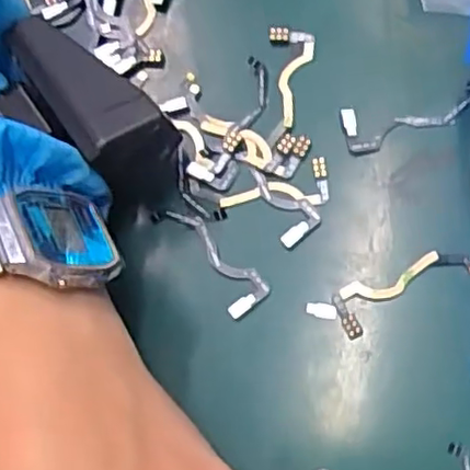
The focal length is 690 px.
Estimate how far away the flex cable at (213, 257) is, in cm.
25.9
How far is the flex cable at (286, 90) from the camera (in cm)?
26.7
